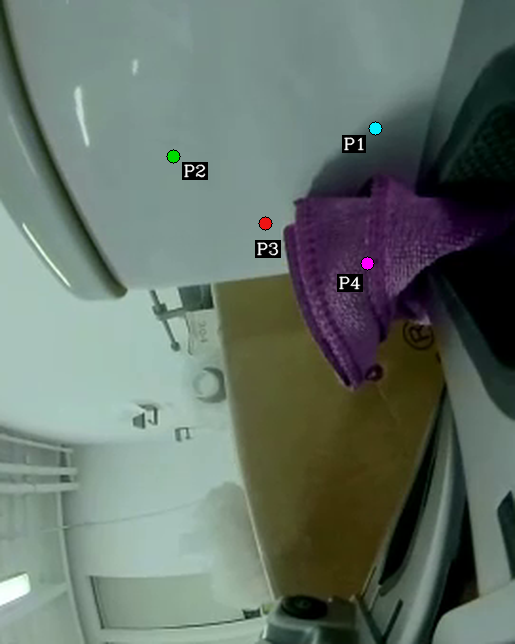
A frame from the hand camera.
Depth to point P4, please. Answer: Around 9.1 cm.
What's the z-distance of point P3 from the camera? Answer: Around 11.0 cm.
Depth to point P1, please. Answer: Around 7.7 cm.
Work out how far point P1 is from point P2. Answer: Around 6.9 cm.
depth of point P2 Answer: Around 7.6 cm.
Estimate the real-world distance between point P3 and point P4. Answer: Around 4.4 cm.
